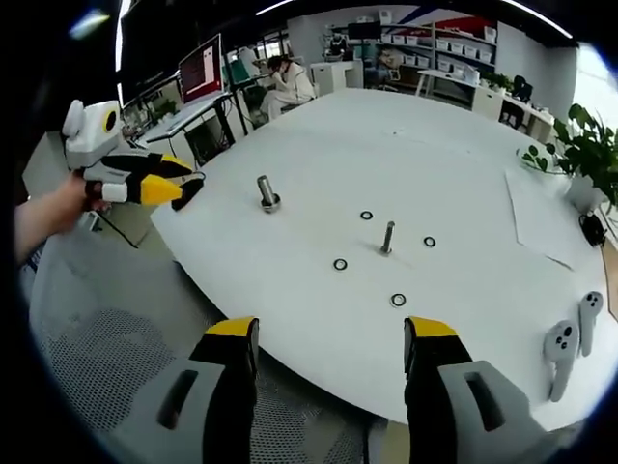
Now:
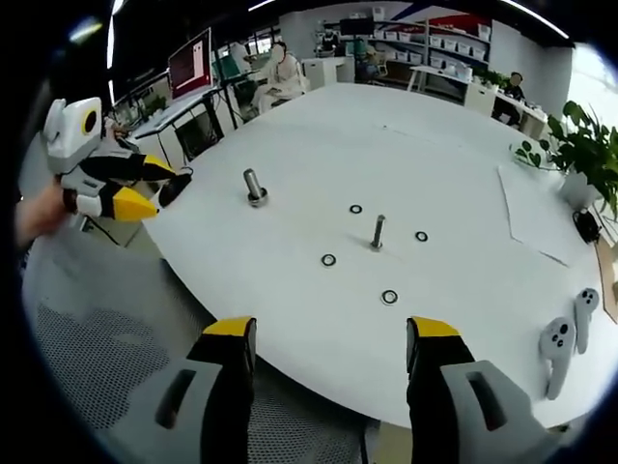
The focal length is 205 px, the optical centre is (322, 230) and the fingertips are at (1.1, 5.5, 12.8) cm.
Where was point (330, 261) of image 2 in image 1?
[342, 265]
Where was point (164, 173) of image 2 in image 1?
[182, 171]
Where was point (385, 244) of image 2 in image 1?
[395, 249]
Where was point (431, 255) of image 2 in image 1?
[439, 260]
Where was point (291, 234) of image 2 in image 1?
[302, 239]
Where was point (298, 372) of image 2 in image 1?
[308, 371]
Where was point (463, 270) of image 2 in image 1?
[469, 274]
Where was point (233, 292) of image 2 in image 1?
[244, 293]
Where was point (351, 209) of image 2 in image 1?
[362, 215]
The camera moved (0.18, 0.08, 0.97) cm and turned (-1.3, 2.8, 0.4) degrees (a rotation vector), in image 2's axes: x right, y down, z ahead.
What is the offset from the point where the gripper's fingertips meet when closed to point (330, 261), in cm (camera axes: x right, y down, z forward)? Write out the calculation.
Match in image 1: (342, 265)
Lens distortion: small
With the camera's turn undone = (342, 265) rotated by (1.3, -2.8, -0.4) degrees = (332, 260)
Parallax in x = 332 - 330 = 2 px, too small to triangulate
Estimated depth ~ 26.6 cm
Right of the camera = (x - centre x) * depth / focal length = (330 - 322) * 26.6 / 205 = 1.0 cm
Down from the camera = (y - centre y) * depth / focal length = (261 - 230) * 26.6 / 205 = 4.0 cm
From the fingertips = (right, down, depth) - fingertips = (1.0, 4.0, 26.6) - (1.1, 5.5, 12.8) = (-0.1, -1.5, 13.8) cm
Between the fingers? no
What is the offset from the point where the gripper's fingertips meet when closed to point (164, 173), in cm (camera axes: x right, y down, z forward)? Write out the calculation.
Match in image 1: (182, 171)
Lens distortion: too large to triangulate
Estimated depth ~ 18.8 cm
Right of the camera ~ -19.5 cm
Down from the camera ~ -7.0 cm
From the fingertips = (right, down, depth) - fingertips = (-19.5, -7.0, 18.8) - (1.1, 5.5, 12.8) = (-20.6, -12.5, 6.0) cm
Between the fingers? no
